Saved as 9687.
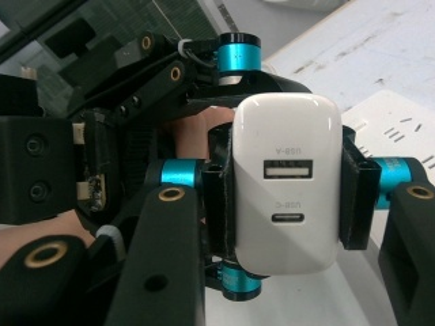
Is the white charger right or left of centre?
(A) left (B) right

B

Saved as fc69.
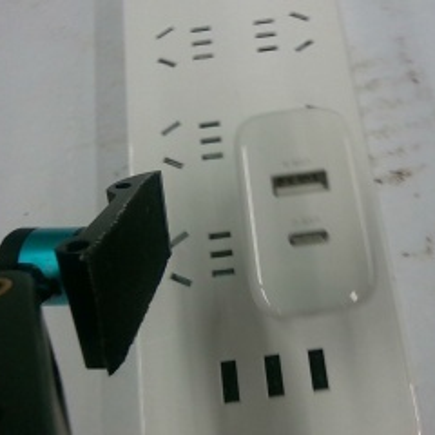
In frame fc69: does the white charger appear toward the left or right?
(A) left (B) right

B

